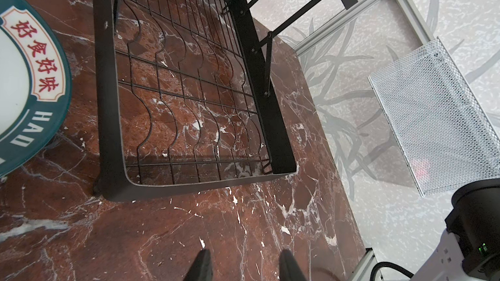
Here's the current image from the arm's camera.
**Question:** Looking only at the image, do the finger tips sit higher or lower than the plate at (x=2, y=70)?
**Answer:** lower

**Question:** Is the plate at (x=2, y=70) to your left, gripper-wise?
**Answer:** yes

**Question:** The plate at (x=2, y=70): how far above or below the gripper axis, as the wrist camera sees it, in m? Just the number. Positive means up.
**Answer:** +0.051

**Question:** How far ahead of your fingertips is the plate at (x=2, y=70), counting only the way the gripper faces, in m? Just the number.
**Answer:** 0.128

